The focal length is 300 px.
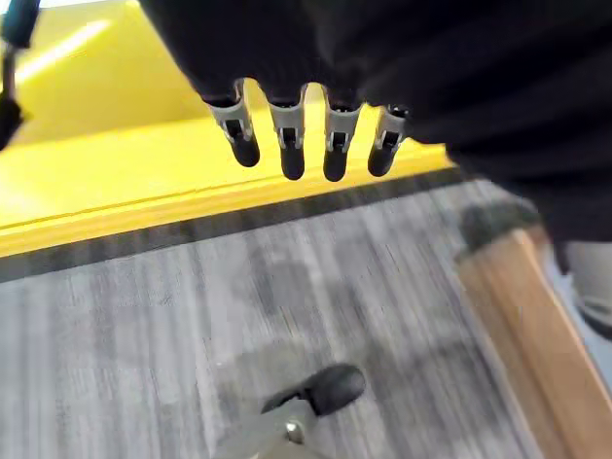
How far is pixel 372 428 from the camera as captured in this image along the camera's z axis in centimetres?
50.6

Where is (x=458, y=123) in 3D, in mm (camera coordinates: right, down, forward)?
(35, -24, 71)

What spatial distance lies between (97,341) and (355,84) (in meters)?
0.649

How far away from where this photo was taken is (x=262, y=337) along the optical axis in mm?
557

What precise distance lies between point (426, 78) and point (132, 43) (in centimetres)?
60.9

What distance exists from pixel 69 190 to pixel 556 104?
1.718ft

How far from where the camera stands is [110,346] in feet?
1.777

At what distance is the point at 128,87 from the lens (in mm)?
493

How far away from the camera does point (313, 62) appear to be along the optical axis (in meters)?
0.078

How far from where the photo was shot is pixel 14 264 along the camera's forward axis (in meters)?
0.583

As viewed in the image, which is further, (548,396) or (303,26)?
(548,396)

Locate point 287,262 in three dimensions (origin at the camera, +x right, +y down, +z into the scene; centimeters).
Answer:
(-3.7, 6.6, 61.5)

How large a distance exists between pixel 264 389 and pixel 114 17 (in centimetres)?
67.8

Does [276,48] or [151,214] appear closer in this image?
[276,48]

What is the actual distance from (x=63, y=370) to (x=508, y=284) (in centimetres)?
77.9

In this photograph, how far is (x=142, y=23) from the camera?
53.2 cm

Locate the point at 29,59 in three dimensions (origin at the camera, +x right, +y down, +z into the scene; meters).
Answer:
(-0.426, -0.261, 0.489)

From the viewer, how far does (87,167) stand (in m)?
0.442

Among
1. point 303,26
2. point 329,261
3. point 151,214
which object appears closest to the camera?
point 303,26

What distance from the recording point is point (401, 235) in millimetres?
645

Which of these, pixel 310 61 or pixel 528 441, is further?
pixel 528 441

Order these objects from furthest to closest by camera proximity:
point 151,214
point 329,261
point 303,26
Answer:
point 329,261 → point 151,214 → point 303,26

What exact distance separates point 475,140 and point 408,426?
584 mm
